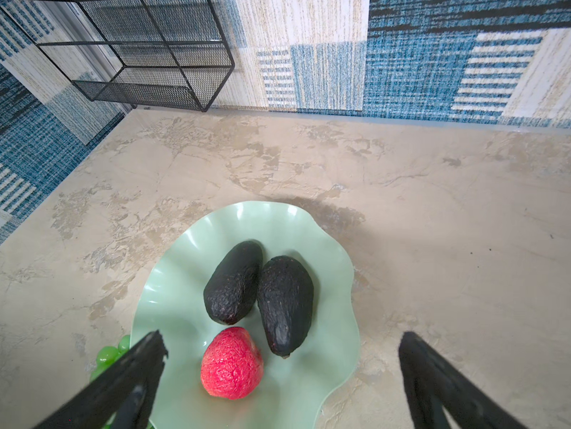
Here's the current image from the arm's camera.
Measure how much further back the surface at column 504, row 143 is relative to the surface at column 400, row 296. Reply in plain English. Just about 7.7 cm.
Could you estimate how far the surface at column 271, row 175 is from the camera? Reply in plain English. Somewhere near 40.9 cm.
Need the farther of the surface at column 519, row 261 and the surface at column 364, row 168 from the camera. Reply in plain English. Probably the surface at column 364, row 168.
